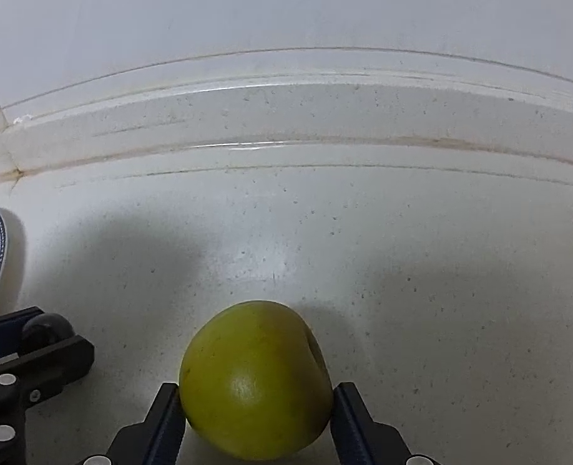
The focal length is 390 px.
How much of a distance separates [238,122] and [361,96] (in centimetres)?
8.3

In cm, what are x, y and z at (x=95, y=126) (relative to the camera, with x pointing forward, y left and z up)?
(25.7, 14.0, 8.4)

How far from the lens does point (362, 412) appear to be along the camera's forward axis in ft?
0.307

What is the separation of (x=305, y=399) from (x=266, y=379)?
0.012 metres

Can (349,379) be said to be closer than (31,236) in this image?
Yes

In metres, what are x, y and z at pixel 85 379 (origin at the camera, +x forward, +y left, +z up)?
(0.141, 0.087, -0.062)

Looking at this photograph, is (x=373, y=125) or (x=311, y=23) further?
(x=373, y=125)

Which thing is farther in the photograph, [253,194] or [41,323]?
[253,194]

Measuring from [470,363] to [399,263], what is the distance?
0.193ft

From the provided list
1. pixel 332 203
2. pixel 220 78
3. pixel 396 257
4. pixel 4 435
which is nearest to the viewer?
pixel 4 435

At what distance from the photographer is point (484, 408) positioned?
0.122 meters

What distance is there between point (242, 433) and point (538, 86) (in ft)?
0.920

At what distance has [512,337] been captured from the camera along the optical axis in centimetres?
14.4

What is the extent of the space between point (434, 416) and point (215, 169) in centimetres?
19.2

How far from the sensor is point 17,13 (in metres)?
0.198

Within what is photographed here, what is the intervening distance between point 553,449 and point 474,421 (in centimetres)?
3.9

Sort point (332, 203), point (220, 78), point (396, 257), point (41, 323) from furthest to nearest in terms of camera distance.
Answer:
point (220, 78) > point (332, 203) > point (396, 257) > point (41, 323)

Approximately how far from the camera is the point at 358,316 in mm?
158

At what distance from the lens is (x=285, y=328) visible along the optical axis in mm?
105

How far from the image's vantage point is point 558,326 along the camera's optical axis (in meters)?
0.144

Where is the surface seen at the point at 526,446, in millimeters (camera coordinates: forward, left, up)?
(108, -94, -76)

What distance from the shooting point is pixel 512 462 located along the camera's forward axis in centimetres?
10.5

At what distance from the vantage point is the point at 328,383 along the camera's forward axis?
108 mm
